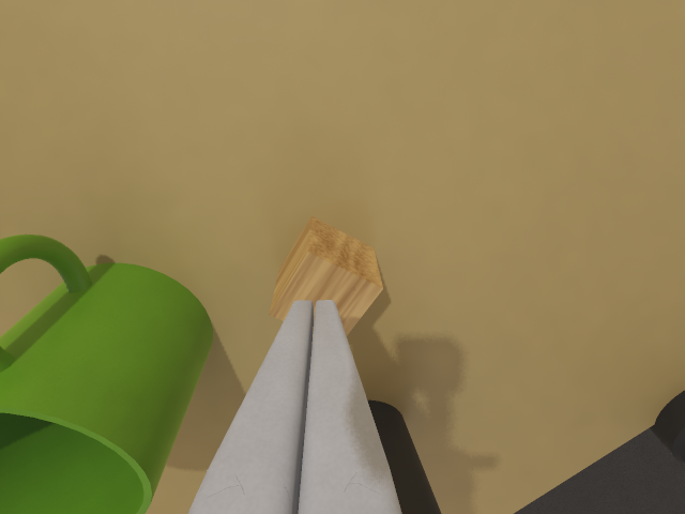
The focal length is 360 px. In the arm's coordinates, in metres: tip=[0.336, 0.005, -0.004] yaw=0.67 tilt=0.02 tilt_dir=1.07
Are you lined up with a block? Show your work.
Block: at (328, 273)
Going straight down, the gripper lands at: (319, 212)
Error right in the picture ≈ 0.004 m
Error up in the picture ≈ -0.013 m
Picture right, in the arm's axes = (cos(yaw), sin(yaw)) = (cos(0.67), sin(0.67)) = (0.784, 0.621)
Picture up, in the arm's axes = (-sin(yaw), cos(yaw)) = (-0.621, 0.784)
Move = error right × picture right + error up × picture up = 0.004 × (0.784, 0.621) + (-0.013) × (-0.621, 0.784) = (0.011, -0.008) m
New position = tip + move = (0.336, 0.005) + (0.011, -0.008) = (0.347, -0.003) m
Length of the move = √(0.011² + (-0.008)²) = 0.014 m
Lined up (within 0.02 m)? 0.014 < 0.02, so yes
